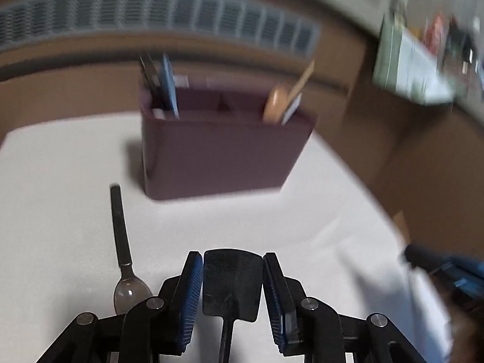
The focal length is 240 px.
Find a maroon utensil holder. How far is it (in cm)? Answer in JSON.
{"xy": [220, 147], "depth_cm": 22.0}
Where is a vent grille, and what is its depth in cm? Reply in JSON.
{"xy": [160, 5], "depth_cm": 24.9}
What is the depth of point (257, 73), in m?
0.395
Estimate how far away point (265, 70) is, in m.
0.393
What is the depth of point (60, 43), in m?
0.223
